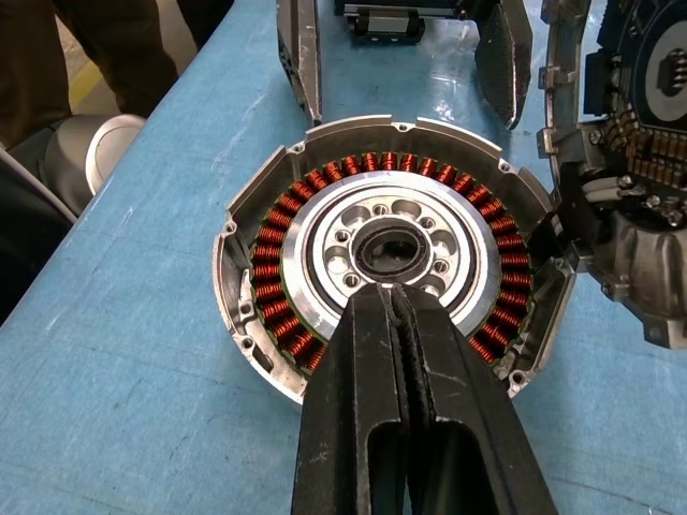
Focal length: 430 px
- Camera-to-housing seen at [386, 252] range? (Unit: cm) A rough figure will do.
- Approx. 12 cm.
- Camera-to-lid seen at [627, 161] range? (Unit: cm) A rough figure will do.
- Approx. 10 cm.
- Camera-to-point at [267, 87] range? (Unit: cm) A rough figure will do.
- Approx. 22 cm.
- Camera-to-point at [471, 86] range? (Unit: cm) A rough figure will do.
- Approx. 22 cm.
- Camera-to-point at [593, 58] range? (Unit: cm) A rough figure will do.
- Approx. 11 cm.
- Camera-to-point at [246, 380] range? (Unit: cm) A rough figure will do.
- Approx. 14 cm.
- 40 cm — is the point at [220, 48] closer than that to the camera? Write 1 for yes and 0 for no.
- 1
